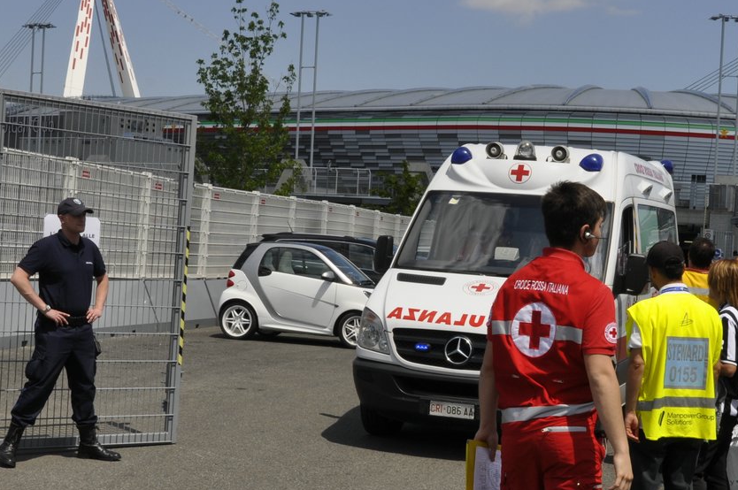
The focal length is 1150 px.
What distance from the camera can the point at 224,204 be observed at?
945 inches

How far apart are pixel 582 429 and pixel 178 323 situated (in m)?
5.48

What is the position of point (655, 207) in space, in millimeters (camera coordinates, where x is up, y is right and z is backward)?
(383, 2887, -11370)

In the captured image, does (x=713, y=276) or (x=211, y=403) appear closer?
(x=713, y=276)

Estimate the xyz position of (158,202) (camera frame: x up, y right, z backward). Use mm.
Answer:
(337, -1653, -9291)

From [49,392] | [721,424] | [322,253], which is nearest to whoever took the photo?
[721,424]

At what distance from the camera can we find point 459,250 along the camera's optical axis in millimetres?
10128

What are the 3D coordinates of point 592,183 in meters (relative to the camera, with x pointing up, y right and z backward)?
(0.56, 2.01, -10.19)

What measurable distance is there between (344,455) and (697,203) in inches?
2590

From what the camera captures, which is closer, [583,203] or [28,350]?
[583,203]

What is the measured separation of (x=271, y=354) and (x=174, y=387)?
697 cm

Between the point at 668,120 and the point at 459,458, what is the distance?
72.2 meters

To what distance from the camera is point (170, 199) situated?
30.6 feet

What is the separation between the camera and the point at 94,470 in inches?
326

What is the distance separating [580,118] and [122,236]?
70491mm

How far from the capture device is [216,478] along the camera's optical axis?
8134mm

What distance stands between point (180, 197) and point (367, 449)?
2555 mm

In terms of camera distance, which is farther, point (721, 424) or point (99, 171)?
point (99, 171)

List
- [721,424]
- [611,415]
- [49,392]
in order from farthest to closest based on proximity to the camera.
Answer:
1. [49,392]
2. [721,424]
3. [611,415]

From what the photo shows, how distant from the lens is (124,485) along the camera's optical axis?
308 inches

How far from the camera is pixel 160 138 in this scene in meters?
9.37

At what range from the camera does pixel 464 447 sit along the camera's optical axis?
9951 mm

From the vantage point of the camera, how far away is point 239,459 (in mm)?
8825
